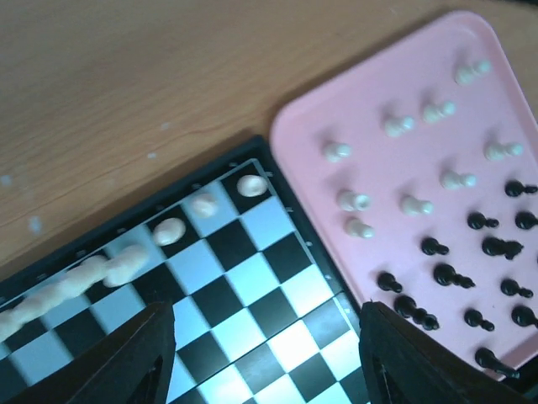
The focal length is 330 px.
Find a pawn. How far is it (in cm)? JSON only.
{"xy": [510, 288], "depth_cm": 30.0}
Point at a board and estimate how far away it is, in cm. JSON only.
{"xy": [266, 326], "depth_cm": 25.6}
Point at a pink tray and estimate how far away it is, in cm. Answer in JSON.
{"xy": [412, 73], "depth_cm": 28.0}
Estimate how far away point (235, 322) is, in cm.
25.2
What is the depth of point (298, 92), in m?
0.269
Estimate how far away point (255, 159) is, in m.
0.250
